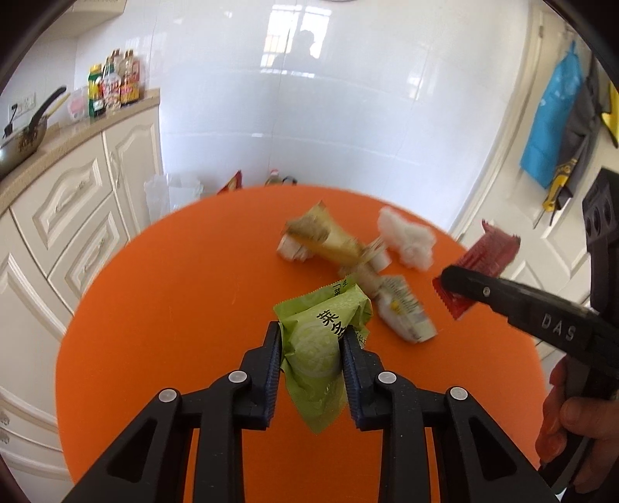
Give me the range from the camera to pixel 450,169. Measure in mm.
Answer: ~806 mm
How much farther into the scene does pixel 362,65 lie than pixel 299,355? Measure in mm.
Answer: ~498 mm
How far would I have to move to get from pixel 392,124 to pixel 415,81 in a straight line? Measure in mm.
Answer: ~200 mm
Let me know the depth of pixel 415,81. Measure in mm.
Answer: ~602 mm
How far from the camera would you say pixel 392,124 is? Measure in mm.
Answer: ~737 mm
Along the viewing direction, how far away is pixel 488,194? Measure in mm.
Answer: ~829 mm
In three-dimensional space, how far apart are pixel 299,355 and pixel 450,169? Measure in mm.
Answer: ~1012 mm
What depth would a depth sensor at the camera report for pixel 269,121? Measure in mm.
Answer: ~791 mm
